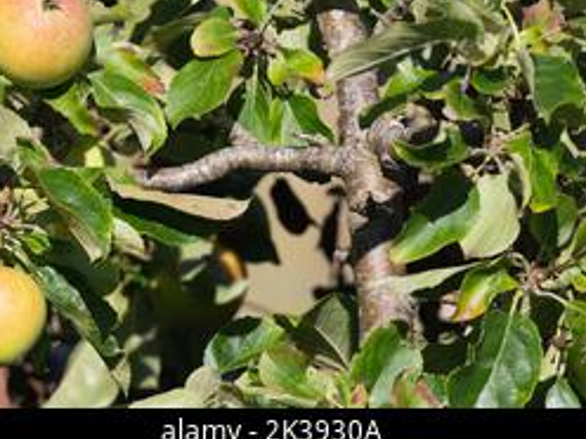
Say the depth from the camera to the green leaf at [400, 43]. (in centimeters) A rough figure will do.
163 centimeters
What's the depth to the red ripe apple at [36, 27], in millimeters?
1734 millimeters
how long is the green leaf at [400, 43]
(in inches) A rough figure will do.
3 inches
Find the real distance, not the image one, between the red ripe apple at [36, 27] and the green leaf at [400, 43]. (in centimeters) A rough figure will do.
23 centimeters
